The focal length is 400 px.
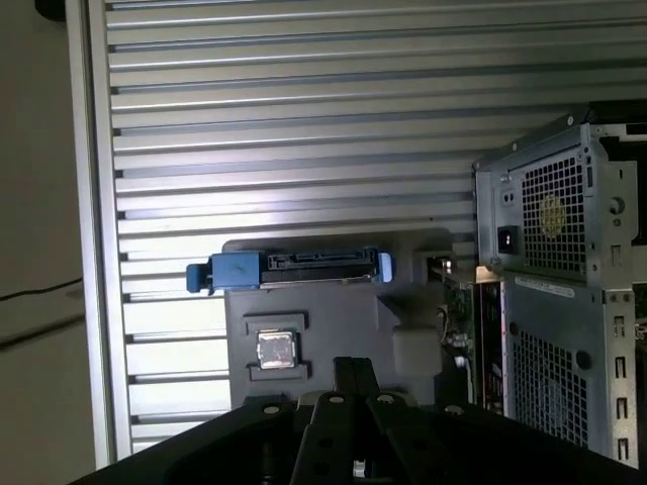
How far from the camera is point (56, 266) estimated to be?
3.805ft

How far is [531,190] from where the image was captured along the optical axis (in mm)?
303

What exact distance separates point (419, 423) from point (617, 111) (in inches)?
8.38

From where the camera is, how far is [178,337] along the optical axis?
0.381 m

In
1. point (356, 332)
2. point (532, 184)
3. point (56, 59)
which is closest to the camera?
point (532, 184)

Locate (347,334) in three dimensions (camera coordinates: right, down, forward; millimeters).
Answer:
(21, 82, 374)

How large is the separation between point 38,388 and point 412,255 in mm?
1297

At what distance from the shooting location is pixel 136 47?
1.244ft

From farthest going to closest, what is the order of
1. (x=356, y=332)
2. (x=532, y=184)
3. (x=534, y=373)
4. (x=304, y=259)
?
(x=356, y=332) → (x=532, y=184) → (x=534, y=373) → (x=304, y=259)

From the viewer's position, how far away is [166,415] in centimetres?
38.2

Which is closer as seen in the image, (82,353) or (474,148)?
(474,148)

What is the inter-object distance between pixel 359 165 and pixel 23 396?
4.359 feet

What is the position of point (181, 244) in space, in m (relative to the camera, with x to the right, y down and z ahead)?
(-0.136, -0.003, 0.380)

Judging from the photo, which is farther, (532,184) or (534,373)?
(532,184)

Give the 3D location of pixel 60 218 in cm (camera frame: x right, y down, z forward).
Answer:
(-77.4, -8.4, 115.9)

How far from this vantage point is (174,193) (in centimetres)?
37.9

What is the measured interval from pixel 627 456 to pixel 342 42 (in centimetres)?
37.8

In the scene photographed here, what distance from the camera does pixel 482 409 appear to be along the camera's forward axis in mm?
111

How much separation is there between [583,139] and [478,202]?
0.509 feet

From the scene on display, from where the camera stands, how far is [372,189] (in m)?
0.380

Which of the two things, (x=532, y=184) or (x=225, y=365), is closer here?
(x=532, y=184)

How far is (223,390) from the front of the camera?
381mm

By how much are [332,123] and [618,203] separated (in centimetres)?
24.4
